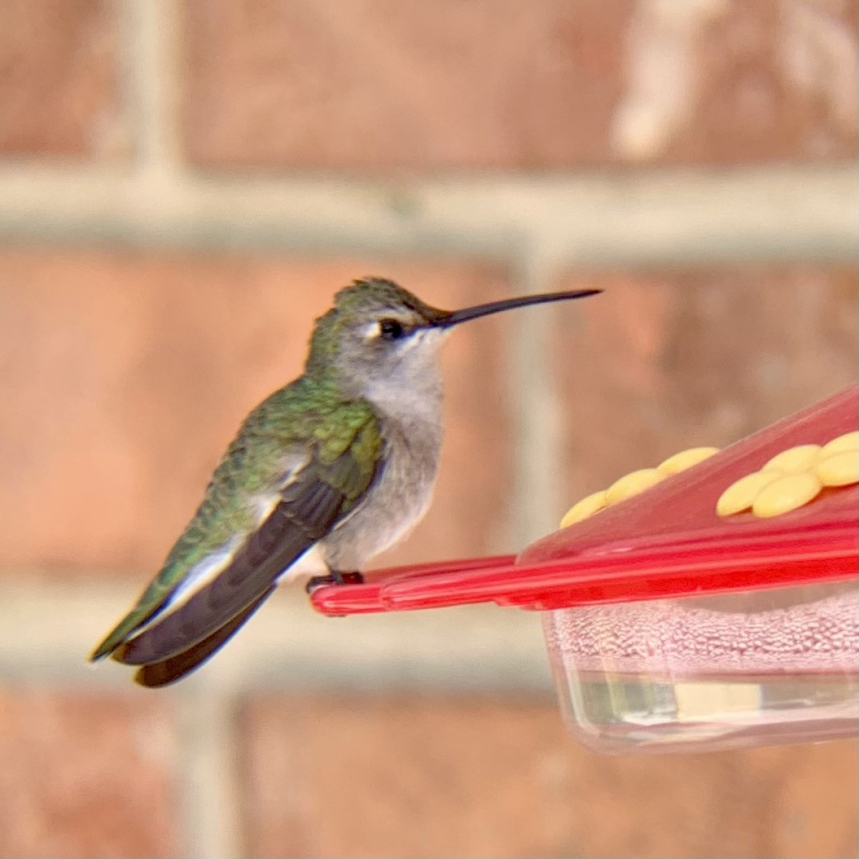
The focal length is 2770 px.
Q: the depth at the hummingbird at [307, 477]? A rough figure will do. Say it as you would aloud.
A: thirty-five centimetres
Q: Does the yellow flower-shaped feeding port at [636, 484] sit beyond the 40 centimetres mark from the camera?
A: no
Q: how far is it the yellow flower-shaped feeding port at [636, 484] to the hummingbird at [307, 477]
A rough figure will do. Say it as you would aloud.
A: seven centimetres
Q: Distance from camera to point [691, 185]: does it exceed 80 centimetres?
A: no
